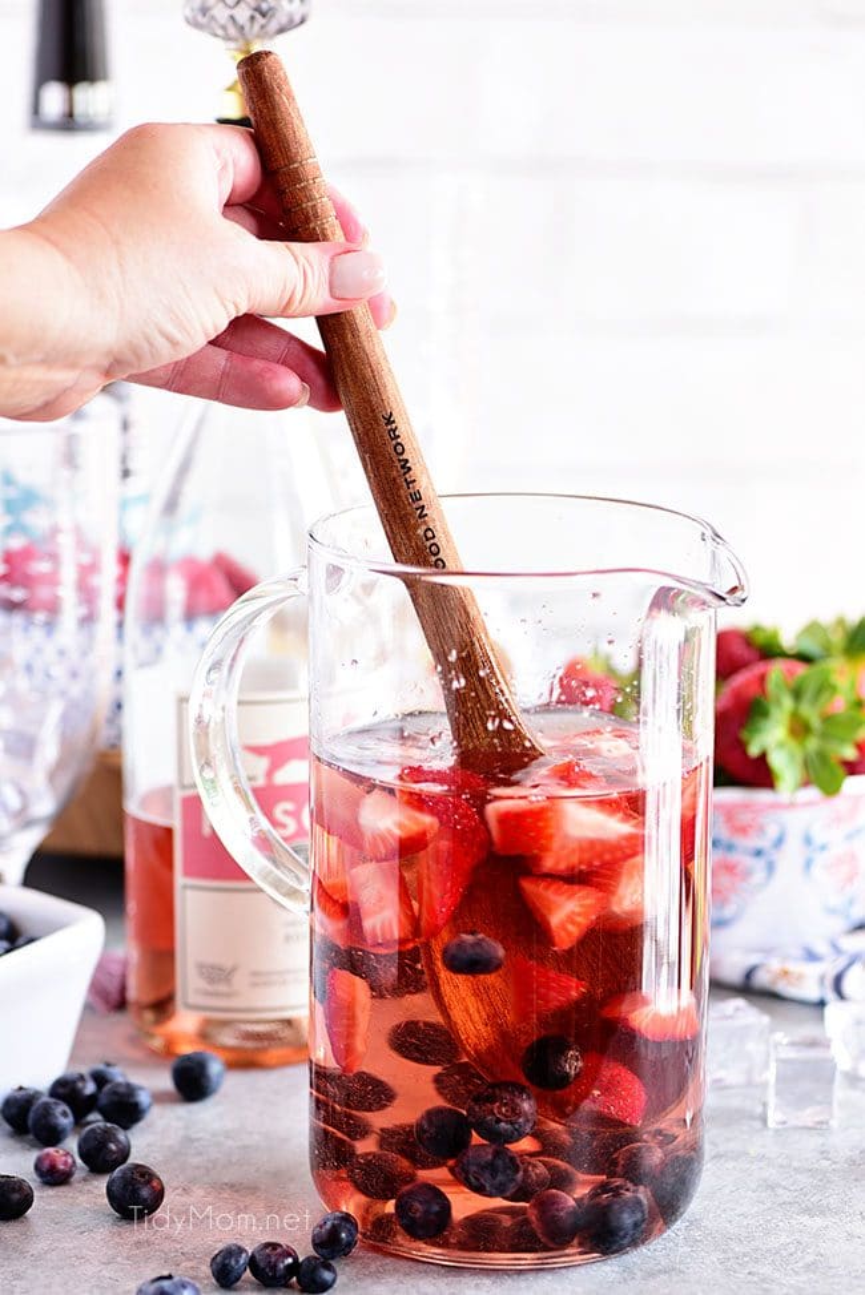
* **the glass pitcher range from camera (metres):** 0.782
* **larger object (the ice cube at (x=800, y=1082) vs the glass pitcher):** glass pitcher
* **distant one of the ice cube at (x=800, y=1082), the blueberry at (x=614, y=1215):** ice cube
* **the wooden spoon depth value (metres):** 0.828
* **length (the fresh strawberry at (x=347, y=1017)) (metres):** 0.030
